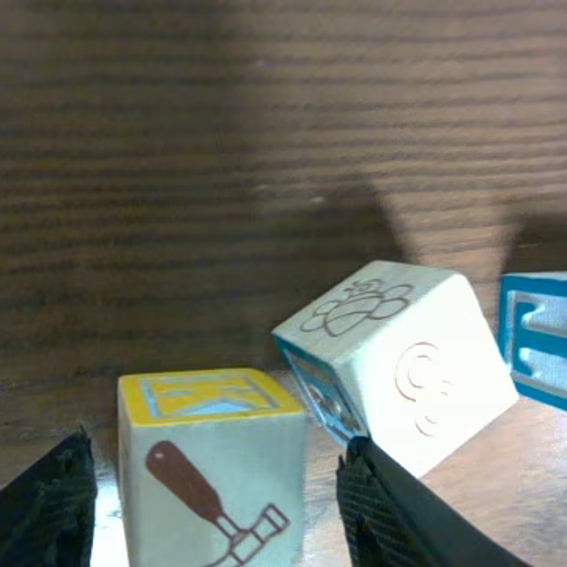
### How far is the blue-framed block seen at <566, 347> laterally from where the fingertips are? Use millimetres.
right by 79 millimetres

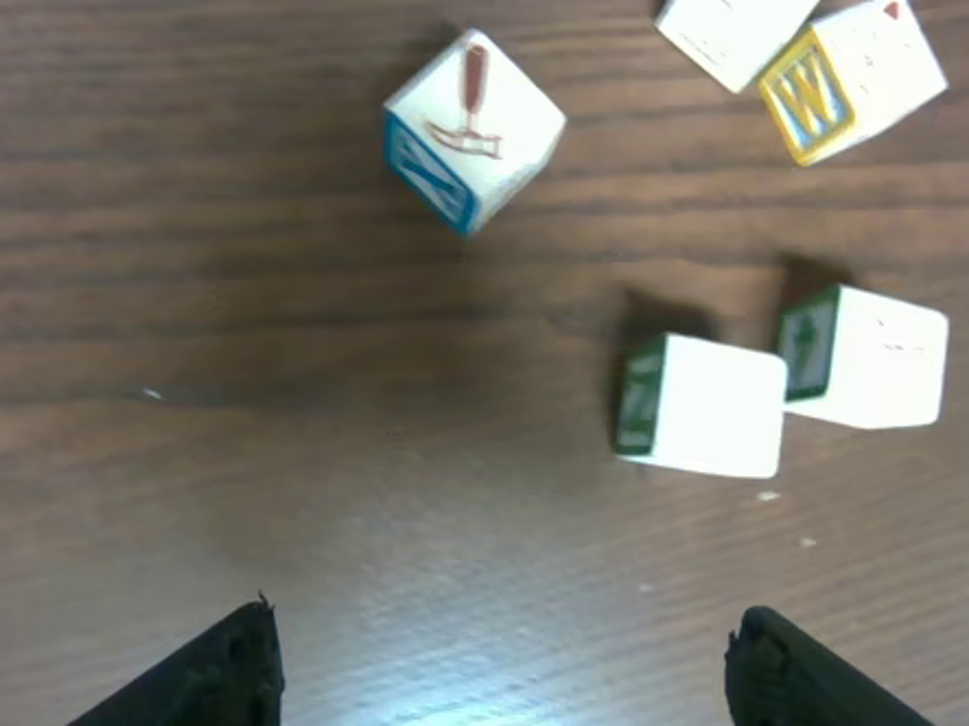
### How far is the white block seen at <862, 342> laterally from where the fingertips are? Use millimetres.
right by 91 millimetres

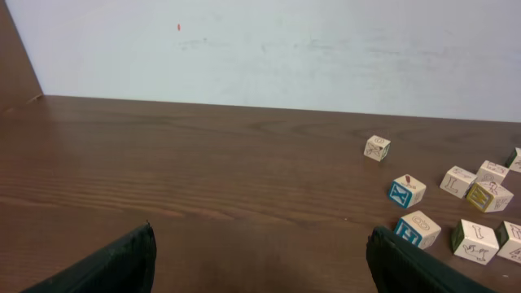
### How far is the white block seen at <458, 180> laterally from where the fingertips are? Use millimetres.
right by 275 millimetres

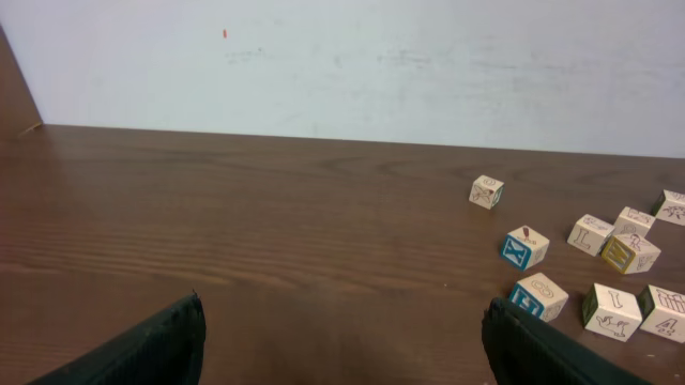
### How far is the blue-framed block seen at <517, 251> laterally from where the fingertips are? Use millimetres.
right by 175 millimetres

